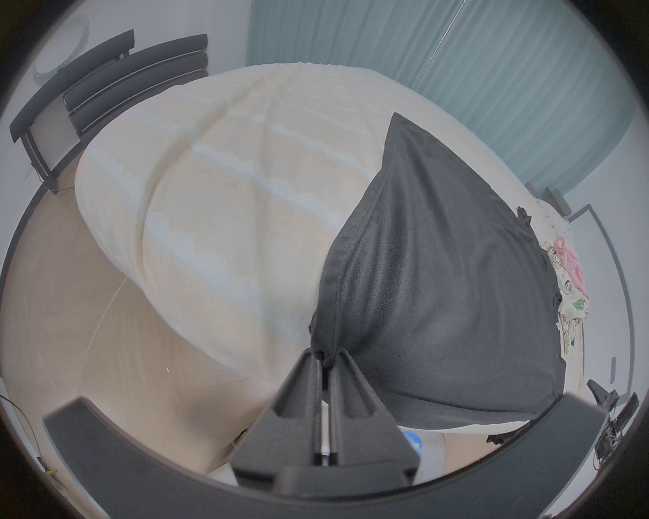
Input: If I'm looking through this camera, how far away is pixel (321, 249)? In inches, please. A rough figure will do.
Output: About 4 in from the camera.
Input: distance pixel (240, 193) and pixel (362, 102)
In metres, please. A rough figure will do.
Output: ~0.34 m
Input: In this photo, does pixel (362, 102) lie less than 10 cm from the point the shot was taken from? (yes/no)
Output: No
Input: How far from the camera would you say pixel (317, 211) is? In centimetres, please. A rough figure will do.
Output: The camera is 12 cm from pixel (317, 211).
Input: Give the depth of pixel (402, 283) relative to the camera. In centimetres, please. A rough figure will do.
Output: About 11 cm from the camera.
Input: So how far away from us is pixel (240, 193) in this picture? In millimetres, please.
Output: About 111 mm.
